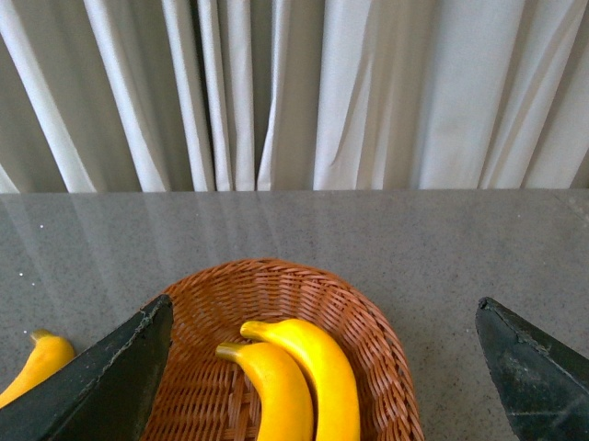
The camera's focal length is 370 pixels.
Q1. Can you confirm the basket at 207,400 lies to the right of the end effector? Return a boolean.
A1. false

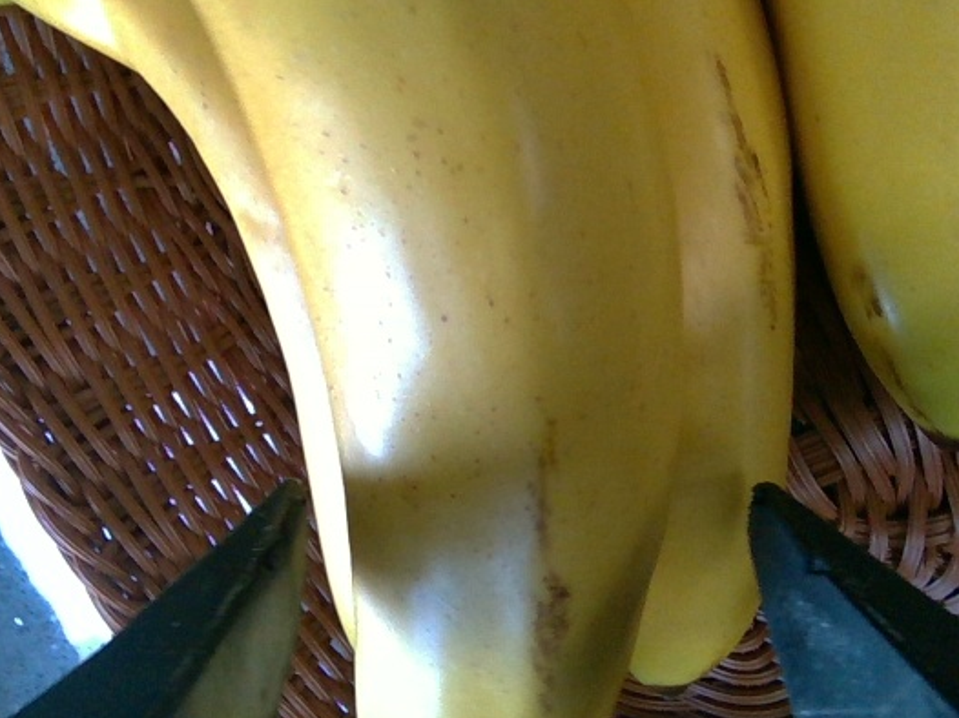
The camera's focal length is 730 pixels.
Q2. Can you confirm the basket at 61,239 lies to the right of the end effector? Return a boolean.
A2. false

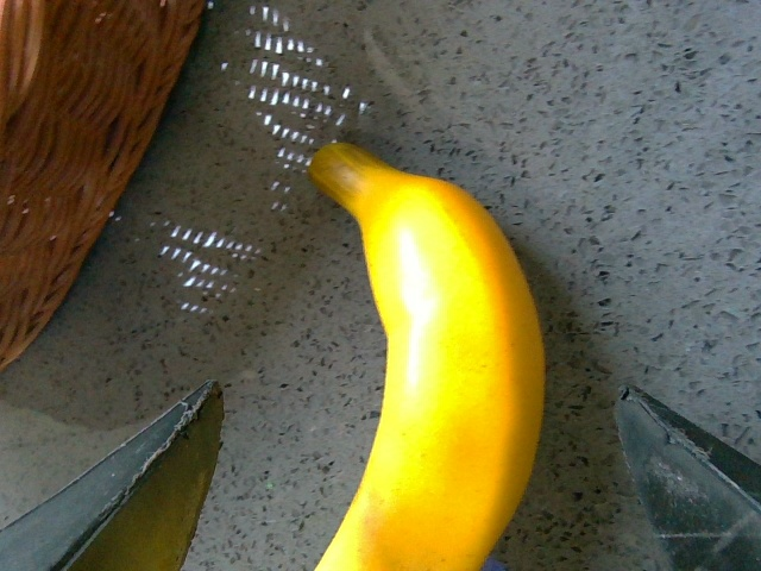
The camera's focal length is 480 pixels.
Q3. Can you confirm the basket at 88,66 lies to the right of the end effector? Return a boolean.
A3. false

